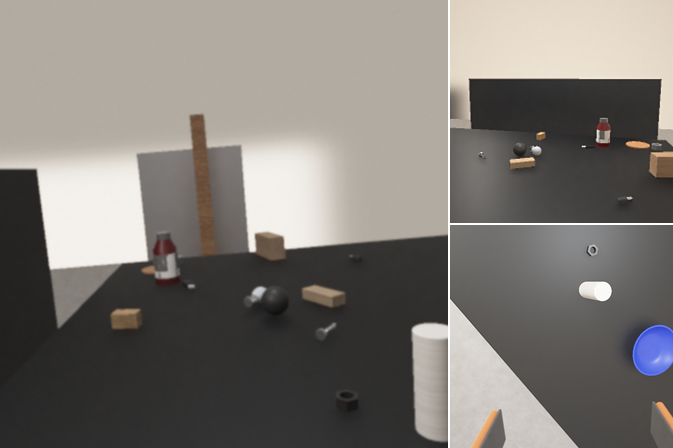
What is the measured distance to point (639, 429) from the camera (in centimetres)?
58.4

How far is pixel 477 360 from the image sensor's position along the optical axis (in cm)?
119.0

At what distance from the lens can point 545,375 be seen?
48.7 centimetres

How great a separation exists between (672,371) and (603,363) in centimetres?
19.8

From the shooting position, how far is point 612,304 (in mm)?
487

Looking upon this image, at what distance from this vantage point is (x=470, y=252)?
40.4 centimetres

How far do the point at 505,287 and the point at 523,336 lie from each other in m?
0.10

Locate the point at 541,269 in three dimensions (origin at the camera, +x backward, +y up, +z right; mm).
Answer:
(-437, 128, -38)

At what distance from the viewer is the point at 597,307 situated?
1.579ft

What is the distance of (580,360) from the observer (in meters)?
0.50

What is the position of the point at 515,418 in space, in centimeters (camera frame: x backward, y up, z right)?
(-131.3, -46.6, -25.8)

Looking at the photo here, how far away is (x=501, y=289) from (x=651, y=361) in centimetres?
37.5

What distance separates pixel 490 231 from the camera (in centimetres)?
40.3

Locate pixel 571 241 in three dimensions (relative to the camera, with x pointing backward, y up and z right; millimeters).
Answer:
(-438, 181, 18)

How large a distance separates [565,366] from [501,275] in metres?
0.22

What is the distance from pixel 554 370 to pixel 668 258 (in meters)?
0.35

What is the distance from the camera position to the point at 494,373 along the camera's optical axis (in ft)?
4.02
